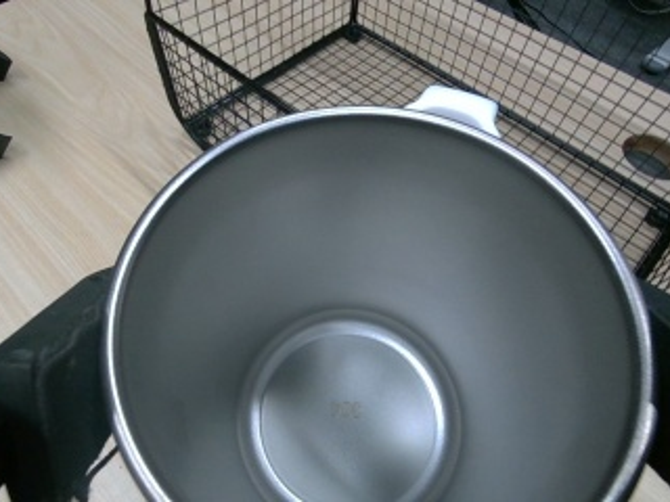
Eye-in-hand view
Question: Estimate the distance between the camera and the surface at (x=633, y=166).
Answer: 36.7 cm

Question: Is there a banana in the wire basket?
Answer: No

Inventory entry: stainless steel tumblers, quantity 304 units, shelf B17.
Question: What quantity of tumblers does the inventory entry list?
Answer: 304 units

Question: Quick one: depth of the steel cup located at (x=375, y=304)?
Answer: 10.0 cm

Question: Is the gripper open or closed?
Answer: Open, around the metal container

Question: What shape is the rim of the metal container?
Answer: Round

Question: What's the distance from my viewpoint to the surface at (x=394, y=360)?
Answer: 10.0 cm

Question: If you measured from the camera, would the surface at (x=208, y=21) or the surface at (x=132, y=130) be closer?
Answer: the surface at (x=132, y=130)

